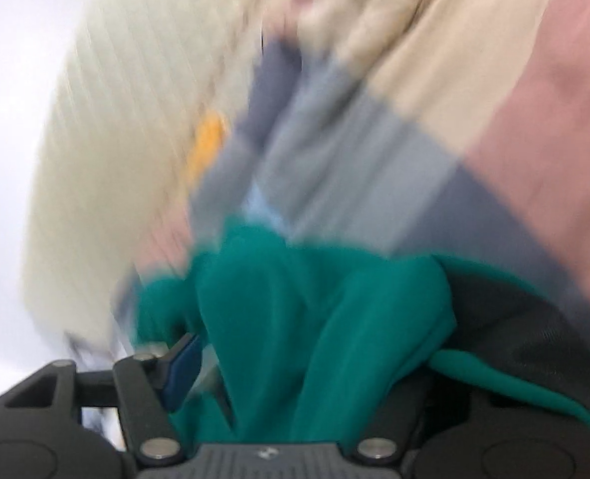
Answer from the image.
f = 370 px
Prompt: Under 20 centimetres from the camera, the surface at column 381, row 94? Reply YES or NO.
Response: NO.

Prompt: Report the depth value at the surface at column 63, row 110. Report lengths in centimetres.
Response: 85.8 centimetres.

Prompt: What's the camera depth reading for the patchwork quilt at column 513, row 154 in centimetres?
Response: 16.7 centimetres.

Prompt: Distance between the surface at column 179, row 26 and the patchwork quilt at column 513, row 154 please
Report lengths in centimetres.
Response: 89.4 centimetres.

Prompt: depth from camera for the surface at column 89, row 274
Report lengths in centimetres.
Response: 109.3 centimetres.

